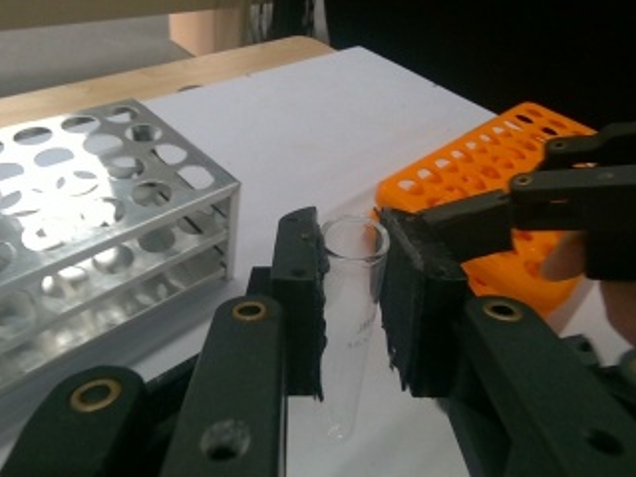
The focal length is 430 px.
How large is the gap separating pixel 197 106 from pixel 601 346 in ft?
1.22

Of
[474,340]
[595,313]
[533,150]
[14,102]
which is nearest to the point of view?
[474,340]

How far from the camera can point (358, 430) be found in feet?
0.69

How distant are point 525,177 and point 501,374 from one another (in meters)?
0.10

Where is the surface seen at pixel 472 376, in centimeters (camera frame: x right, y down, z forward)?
(2.7, 2.4, 7.6)

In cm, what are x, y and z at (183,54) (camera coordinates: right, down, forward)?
(-63.7, -87.1, 201.7)

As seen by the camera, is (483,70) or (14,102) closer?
(14,102)

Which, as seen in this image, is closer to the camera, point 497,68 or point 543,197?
point 543,197

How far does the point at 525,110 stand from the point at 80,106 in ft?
1.38

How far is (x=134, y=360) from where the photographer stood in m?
0.21

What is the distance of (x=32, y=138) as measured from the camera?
0.21 meters

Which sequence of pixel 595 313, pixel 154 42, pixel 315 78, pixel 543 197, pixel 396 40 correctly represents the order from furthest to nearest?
pixel 154 42
pixel 396 40
pixel 315 78
pixel 595 313
pixel 543 197

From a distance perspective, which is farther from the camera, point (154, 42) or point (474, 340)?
point (154, 42)

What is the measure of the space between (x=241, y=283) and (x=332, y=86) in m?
0.30

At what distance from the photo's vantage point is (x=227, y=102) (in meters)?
0.42

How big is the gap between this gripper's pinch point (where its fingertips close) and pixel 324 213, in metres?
0.21

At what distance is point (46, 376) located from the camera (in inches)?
7.91

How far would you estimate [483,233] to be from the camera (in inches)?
5.75

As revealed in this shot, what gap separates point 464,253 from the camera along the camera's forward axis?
15.4 centimetres

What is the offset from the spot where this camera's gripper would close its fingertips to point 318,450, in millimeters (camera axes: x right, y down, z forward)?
(-6, 96, 88)

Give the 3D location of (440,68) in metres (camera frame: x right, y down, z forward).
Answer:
(0.324, -0.452, 1.155)

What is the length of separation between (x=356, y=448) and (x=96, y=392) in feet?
0.56

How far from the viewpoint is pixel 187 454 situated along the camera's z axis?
4.7cm

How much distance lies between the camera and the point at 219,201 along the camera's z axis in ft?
0.72

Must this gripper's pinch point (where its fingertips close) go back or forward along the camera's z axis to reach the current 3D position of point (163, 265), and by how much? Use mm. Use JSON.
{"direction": "forward", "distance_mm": 101}

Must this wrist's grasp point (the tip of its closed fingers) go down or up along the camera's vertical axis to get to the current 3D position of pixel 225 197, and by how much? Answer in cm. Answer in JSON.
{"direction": "up", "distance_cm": 2.2}

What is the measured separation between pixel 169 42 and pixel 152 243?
2.21m
